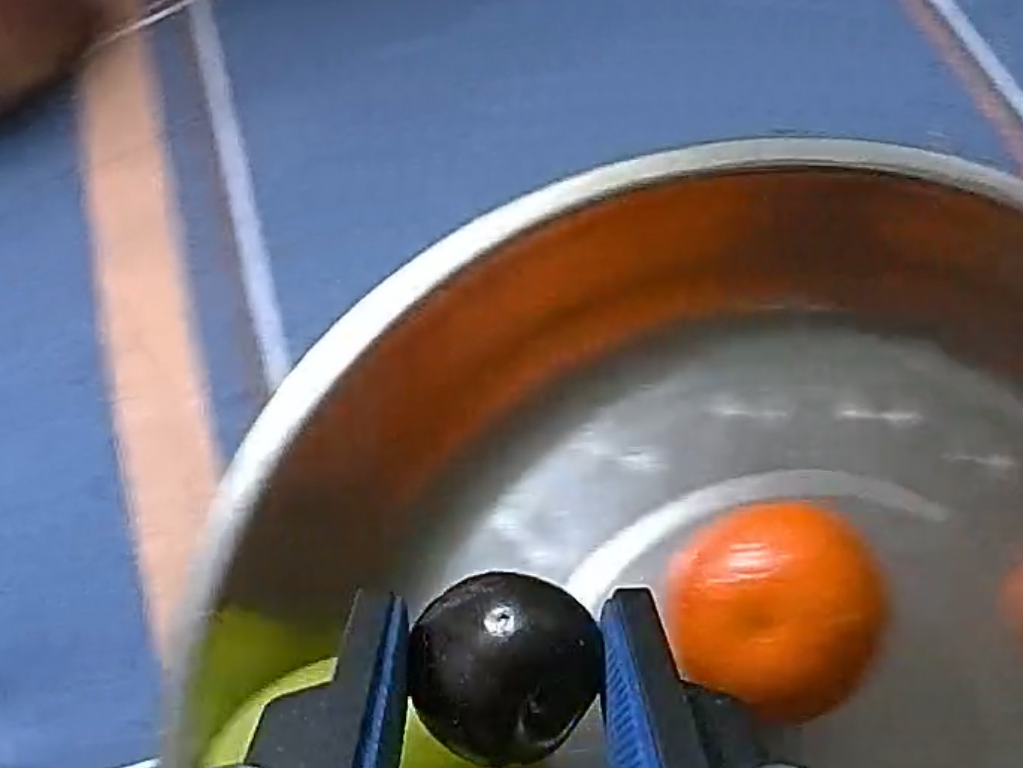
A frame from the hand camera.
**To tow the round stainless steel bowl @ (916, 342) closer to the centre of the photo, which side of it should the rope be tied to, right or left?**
Left.

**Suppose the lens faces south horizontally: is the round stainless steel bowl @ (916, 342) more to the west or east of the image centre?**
West.

